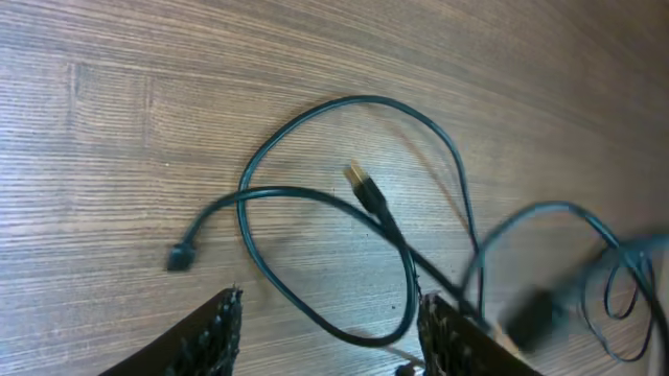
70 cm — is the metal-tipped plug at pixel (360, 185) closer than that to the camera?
yes
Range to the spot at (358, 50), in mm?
272 mm
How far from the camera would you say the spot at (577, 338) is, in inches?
20.2 in
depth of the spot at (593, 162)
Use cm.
49.1 cm
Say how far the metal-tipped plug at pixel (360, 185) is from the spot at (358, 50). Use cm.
10.9 cm
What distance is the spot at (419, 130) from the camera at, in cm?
31.3 cm
